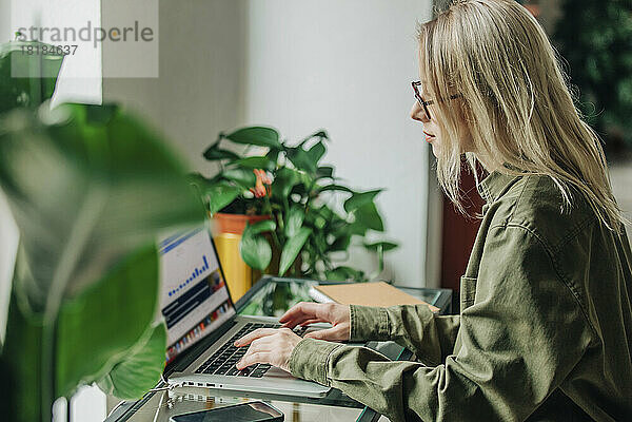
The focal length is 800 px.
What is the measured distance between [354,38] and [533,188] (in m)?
1.56

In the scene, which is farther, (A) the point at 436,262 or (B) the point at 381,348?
(A) the point at 436,262

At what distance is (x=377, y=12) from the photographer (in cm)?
257

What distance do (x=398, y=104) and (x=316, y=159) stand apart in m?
0.46

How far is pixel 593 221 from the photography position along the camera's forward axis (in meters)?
1.15

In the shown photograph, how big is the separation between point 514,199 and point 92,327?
2.52ft

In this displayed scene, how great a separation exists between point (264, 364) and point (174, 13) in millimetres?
1322

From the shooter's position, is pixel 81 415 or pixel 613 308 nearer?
pixel 613 308

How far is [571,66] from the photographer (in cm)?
301

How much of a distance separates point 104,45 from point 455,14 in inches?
38.5

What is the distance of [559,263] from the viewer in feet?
3.58

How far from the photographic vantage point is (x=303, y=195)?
91.1 inches

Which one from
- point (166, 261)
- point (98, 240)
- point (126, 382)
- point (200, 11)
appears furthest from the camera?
point (200, 11)

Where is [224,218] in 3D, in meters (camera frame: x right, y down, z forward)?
(-0.26, 0.02, 2.28)

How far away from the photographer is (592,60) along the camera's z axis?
3010 mm

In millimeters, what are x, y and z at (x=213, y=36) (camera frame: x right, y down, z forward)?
(-331, -562, 2572)

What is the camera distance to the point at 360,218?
2.37 m

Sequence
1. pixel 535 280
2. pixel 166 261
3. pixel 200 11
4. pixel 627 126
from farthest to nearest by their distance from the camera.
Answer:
pixel 627 126
pixel 200 11
pixel 166 261
pixel 535 280

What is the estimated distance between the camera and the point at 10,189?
47cm

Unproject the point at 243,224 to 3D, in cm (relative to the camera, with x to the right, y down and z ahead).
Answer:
(-20, 4, 225)

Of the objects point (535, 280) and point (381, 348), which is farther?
point (381, 348)

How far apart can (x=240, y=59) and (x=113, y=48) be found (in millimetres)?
839

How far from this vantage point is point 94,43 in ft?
6.23
